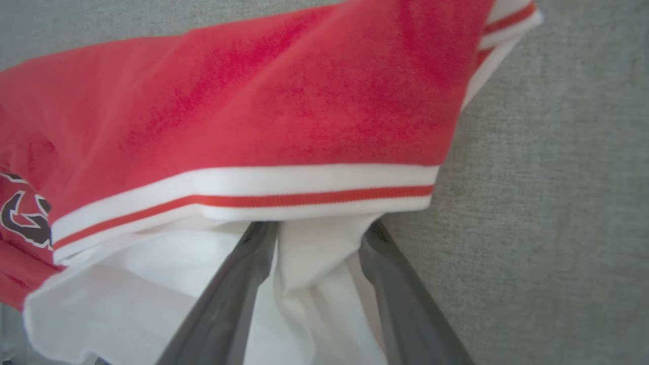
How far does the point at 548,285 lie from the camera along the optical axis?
2.99 inches

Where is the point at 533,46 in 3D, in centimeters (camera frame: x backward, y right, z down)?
(-7.4, 6.5, -4.2)

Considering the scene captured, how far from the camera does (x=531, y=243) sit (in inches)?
3.02

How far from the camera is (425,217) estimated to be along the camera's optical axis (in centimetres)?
8.5

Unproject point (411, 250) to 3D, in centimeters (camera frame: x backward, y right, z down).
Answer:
(-8.7, 3.1, 2.4)

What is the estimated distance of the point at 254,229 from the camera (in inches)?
3.36

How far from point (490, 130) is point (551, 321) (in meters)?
0.07

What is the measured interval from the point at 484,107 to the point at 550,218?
0.132ft

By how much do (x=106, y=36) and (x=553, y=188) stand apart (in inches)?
8.45

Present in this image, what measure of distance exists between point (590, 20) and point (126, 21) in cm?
19.7

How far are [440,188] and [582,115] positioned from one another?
4.6 centimetres

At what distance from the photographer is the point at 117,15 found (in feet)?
0.42

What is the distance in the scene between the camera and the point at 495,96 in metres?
0.08

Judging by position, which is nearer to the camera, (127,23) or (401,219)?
(401,219)

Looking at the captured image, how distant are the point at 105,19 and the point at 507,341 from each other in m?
0.24

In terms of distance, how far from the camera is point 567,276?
2.92 inches

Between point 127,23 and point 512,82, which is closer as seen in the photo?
point 512,82

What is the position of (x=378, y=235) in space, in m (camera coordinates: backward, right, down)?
(-0.083, 0.018, 0.018)

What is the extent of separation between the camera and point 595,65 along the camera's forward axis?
2.72 inches

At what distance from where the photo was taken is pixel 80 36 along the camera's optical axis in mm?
138

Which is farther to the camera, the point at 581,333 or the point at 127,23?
the point at 127,23
